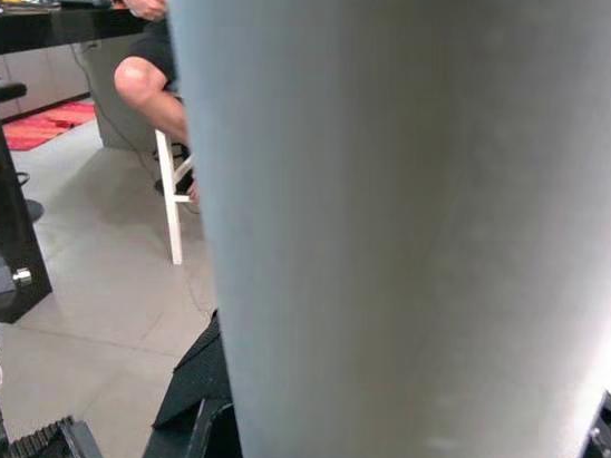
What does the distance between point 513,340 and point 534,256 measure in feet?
0.033

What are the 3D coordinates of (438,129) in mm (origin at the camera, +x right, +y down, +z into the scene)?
(12, -9, 39)

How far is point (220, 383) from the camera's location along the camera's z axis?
0.067 metres

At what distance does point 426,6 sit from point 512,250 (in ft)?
0.078

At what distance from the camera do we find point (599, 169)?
40mm

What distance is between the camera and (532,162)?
39 millimetres

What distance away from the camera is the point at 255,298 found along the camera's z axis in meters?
0.053

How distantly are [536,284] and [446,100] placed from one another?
2.1 centimetres

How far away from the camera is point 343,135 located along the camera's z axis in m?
0.041

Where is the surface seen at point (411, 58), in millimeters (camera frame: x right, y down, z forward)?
(9, -14, 37)

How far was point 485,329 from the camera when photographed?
1.85 inches

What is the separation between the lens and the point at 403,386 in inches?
2.03

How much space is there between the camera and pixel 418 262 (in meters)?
0.044

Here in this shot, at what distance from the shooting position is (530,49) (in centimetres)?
3.6

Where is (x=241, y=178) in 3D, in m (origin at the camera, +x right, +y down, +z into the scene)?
(-0.007, -0.005, 0.047)

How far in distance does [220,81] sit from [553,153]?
32mm

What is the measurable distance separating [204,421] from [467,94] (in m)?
0.053
